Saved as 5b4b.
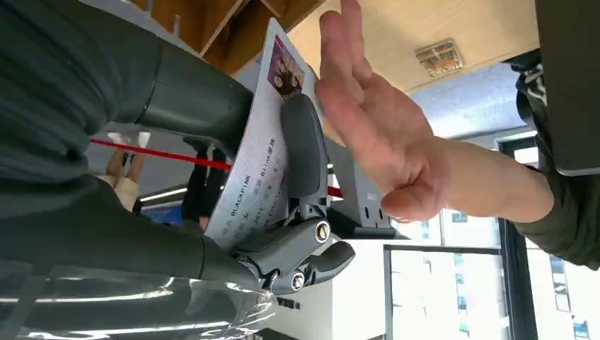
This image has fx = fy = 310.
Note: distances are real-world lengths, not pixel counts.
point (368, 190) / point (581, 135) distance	116 cm.
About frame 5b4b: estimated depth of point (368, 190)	131 cm.
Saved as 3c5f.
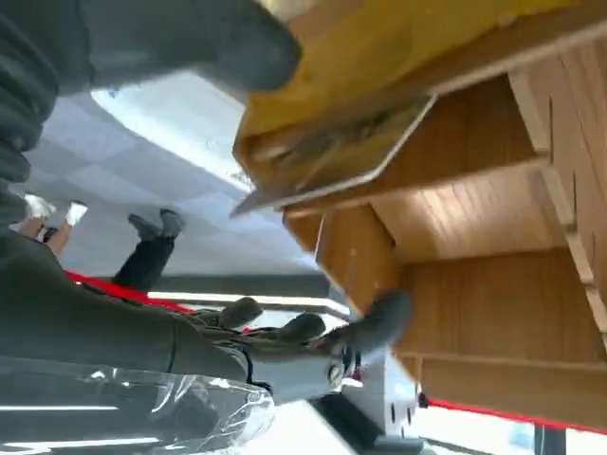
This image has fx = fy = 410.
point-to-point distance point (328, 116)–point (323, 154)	2 cm.
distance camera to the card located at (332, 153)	12 cm.
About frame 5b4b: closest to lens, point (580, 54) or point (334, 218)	Point (580, 54).
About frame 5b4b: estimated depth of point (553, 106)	17 cm.
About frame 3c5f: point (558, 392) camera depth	18 cm.
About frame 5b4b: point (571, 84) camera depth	17 cm.
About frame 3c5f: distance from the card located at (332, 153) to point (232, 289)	380 cm.
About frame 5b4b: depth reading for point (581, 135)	16 cm.
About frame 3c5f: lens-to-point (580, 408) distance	18 cm.
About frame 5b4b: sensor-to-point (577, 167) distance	15 cm.
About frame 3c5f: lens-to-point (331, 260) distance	19 cm.
